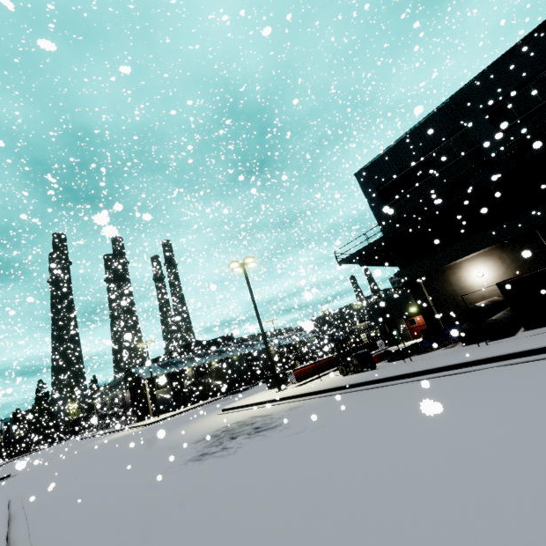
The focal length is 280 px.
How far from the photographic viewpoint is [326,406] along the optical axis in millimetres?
11015

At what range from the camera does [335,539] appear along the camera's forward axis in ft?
10.8

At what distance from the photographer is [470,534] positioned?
2742mm

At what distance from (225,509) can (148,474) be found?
19.8 feet

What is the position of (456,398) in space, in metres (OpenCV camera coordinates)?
(4.50, 3.09, 6.96)

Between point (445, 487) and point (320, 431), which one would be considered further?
point (320, 431)

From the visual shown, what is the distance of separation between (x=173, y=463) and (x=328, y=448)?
643cm

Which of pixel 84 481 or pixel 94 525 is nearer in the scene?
pixel 94 525

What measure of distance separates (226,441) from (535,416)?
9.23m

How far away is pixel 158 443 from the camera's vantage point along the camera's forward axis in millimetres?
15592

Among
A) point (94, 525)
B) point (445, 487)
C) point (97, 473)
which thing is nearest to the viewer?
point (445, 487)

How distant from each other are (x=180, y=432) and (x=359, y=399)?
12.3 m

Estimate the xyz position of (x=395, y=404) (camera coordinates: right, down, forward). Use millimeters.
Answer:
(3518, 3793, 8126)

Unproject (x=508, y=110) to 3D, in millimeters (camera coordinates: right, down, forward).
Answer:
(14502, -9993, 17544)

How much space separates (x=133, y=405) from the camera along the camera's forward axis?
43.0 m

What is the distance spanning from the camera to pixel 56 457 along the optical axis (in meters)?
29.0

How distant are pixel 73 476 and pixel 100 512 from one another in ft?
31.0

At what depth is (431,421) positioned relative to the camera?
19.6 ft

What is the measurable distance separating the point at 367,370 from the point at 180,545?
14693mm

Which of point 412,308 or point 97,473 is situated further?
point 412,308

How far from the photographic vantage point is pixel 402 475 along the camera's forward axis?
166 inches

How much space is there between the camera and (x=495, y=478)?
346 cm

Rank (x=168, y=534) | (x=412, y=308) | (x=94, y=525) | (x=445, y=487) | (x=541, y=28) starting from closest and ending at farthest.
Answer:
(x=445, y=487) → (x=168, y=534) → (x=94, y=525) → (x=541, y=28) → (x=412, y=308)
